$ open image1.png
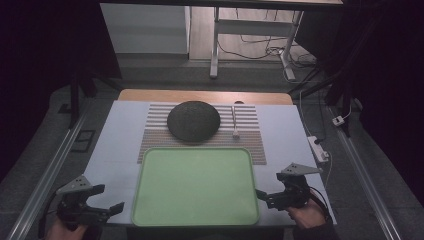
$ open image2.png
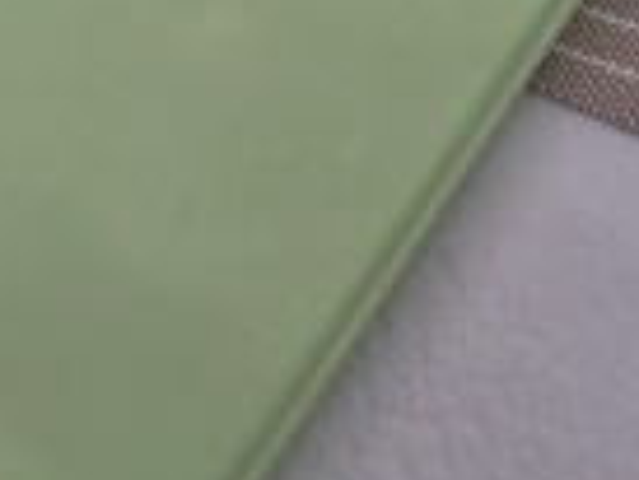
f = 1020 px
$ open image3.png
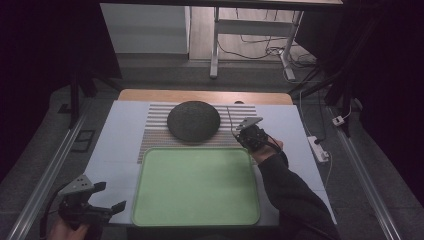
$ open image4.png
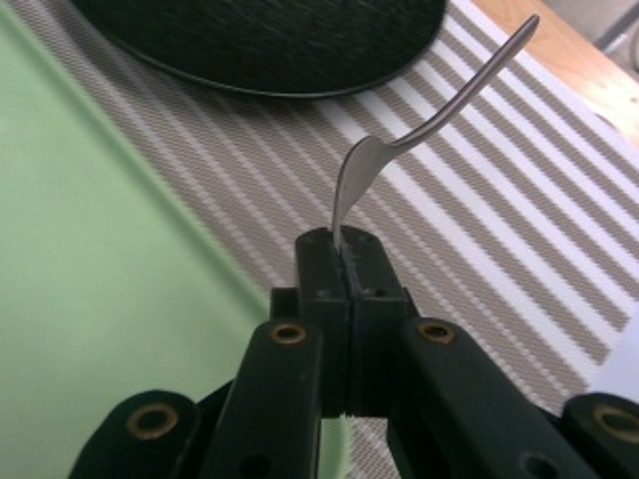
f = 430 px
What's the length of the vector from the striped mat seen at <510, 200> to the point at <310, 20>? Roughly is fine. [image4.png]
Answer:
136 millimeters
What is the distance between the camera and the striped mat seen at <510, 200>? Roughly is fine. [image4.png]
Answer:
221 millimeters
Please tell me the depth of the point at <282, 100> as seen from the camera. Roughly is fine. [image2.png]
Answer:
220 millimeters
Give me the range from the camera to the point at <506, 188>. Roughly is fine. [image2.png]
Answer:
209 millimeters
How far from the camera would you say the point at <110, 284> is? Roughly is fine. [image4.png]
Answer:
152 millimeters
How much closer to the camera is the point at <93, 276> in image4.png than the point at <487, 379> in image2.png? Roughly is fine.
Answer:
39 millimeters
